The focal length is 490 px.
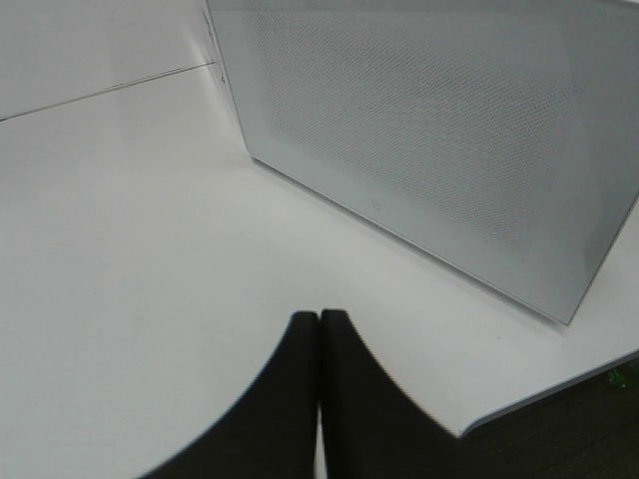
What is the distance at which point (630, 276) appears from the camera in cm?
40.6

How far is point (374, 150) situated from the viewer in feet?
1.30

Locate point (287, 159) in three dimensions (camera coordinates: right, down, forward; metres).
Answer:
(-0.032, -0.061, 0.510)

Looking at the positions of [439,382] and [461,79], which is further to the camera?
[439,382]

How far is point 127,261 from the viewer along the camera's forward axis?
0.47 meters

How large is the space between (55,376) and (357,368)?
39.3 cm

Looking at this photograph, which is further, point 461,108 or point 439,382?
point 439,382

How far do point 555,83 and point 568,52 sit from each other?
18 mm

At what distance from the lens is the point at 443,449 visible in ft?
0.21

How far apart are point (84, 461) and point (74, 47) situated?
543 mm

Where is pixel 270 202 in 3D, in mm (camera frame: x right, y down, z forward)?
(-49, -16, 508)

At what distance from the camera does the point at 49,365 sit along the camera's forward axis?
1.335 feet

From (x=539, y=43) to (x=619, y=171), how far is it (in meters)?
0.08

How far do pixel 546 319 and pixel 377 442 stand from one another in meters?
0.37

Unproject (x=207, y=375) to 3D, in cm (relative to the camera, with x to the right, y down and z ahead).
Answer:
(-8.6, 12.3, 38.6)

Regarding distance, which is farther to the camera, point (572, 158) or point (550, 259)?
point (550, 259)

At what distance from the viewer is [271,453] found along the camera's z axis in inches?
2.49

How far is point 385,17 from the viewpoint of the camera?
1.014ft

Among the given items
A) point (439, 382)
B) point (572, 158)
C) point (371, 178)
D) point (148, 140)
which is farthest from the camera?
point (148, 140)

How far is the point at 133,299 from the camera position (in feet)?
1.45

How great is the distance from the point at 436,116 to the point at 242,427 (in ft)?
0.95

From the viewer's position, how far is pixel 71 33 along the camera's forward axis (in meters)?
0.66

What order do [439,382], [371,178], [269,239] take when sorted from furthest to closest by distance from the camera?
[269,239], [371,178], [439,382]
